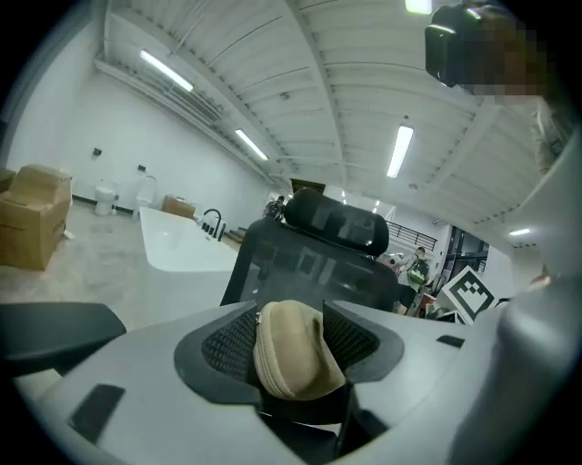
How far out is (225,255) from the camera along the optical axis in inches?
40.94

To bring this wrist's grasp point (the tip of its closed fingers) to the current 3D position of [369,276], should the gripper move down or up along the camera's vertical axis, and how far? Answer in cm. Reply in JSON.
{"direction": "down", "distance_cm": 8.0}

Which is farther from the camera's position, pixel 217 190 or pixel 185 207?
pixel 217 190

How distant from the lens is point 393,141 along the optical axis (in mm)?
1673

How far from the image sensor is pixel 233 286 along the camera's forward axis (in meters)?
0.367

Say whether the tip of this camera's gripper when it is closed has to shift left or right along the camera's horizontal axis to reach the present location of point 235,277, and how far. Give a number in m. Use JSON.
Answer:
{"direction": "left", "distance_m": 0.169}

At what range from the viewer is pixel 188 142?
2.610m

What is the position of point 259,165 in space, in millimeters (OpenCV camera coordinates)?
(-1081, -2502, 4550)

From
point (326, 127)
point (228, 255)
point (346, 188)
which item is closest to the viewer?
point (228, 255)

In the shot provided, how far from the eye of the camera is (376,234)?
1.332ft

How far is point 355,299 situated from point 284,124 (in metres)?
3.245

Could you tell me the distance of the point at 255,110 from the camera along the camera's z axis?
7.024 feet

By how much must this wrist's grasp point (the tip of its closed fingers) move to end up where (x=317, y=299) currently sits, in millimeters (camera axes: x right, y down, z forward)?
(73, 133, 260)

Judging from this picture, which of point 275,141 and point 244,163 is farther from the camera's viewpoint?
point 244,163

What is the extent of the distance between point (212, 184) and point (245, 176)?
1295 mm

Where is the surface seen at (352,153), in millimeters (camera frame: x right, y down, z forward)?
(1323, -1738, 2486)

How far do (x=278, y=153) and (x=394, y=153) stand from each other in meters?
2.775

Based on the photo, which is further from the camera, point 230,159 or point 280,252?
point 230,159

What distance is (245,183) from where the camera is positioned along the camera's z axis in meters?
4.738

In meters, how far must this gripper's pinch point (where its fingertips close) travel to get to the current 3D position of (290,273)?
0.300

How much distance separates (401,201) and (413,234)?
612.3cm

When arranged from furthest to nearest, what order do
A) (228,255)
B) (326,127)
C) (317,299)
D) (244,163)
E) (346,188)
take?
(244,163) → (346,188) → (326,127) → (228,255) → (317,299)

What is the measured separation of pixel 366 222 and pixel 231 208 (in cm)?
490.9

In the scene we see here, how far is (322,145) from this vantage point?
266.5cm

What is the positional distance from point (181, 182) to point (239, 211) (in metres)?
2.340

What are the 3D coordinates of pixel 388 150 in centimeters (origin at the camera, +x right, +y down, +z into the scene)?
(178.5, -153.4, 191.4)

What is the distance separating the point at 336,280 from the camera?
0.395 m
